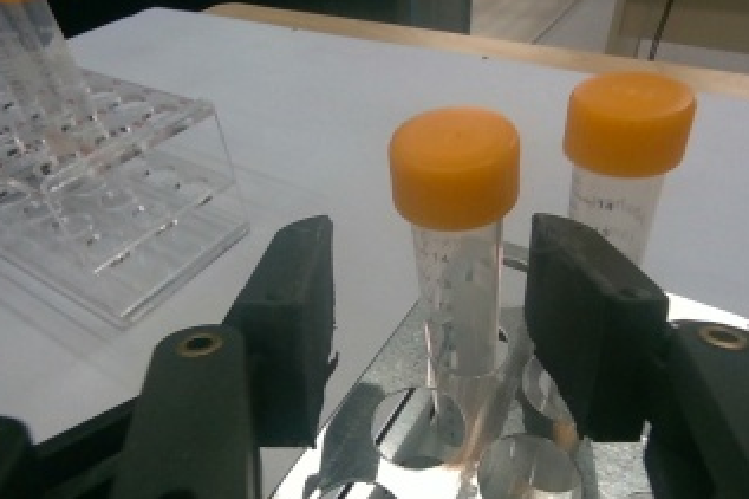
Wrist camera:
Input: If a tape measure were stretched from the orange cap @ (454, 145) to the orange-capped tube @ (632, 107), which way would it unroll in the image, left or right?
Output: right
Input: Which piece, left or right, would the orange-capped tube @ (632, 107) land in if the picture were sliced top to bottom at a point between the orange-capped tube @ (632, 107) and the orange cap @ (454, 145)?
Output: right
